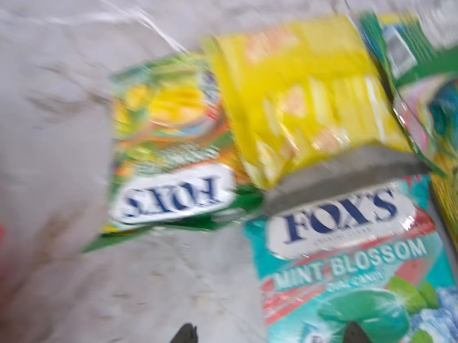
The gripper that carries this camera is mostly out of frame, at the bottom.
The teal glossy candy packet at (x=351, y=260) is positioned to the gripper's right.
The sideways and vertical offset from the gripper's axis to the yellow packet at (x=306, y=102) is 0.02 m right and 0.04 m up.
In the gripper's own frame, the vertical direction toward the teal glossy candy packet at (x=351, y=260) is down.
